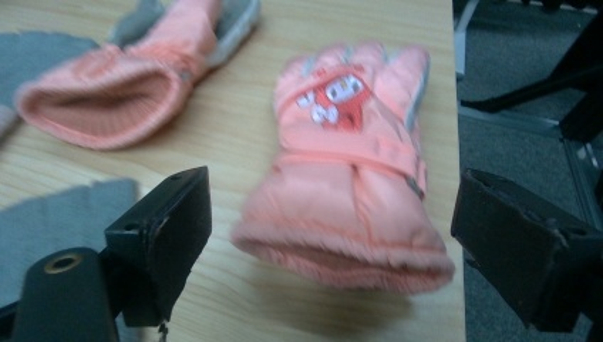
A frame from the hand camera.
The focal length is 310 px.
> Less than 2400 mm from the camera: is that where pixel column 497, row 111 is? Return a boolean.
True
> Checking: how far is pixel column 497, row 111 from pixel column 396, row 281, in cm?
Approximately 119.8 cm.
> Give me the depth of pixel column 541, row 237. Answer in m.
Approximately 0.064 m.
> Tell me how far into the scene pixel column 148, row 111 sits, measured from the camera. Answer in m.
Approximately 0.194 m.
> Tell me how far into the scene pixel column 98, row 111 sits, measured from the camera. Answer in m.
Approximately 0.199 m.
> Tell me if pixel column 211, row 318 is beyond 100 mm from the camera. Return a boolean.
True
